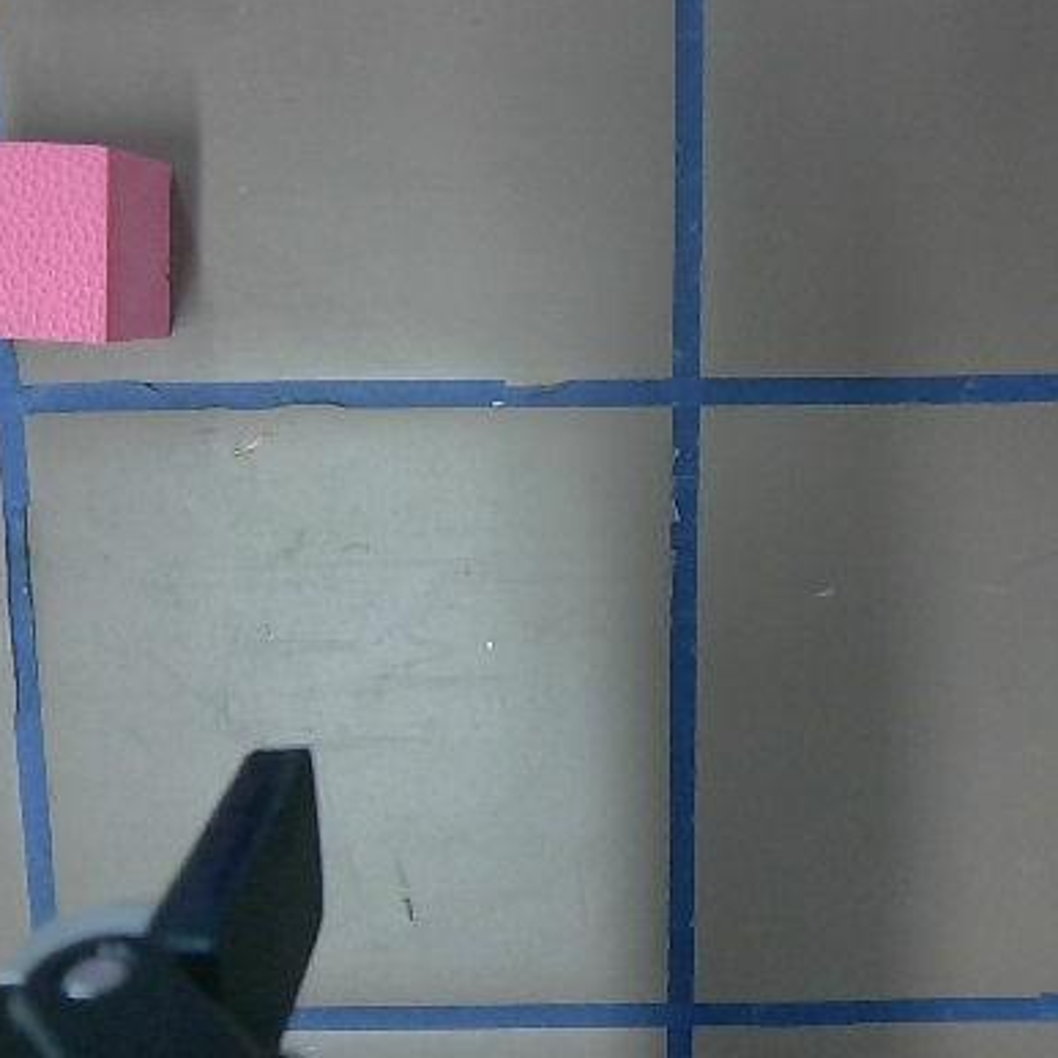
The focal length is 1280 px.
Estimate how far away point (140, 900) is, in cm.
47.9
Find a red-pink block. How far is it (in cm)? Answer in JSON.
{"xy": [42, 241], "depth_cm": 38.4}
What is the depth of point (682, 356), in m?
0.450
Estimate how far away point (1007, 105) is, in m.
0.438
